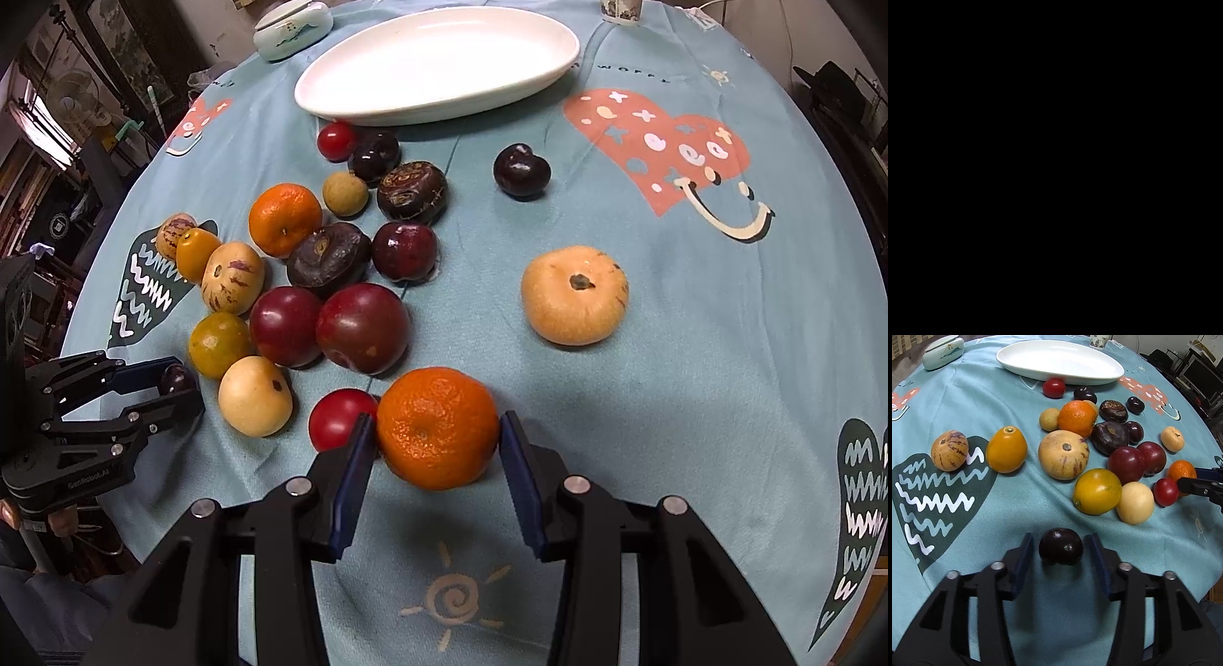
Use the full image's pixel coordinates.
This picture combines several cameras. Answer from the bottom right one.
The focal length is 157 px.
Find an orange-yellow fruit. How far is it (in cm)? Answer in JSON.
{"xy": [1007, 453], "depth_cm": 11.5}
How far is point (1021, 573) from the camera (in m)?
0.08
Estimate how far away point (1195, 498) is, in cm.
17.3
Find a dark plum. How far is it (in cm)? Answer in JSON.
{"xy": [1061, 549], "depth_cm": 10.3}
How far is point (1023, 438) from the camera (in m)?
0.12
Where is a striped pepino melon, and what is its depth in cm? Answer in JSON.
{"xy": [949, 451], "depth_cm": 10.9}
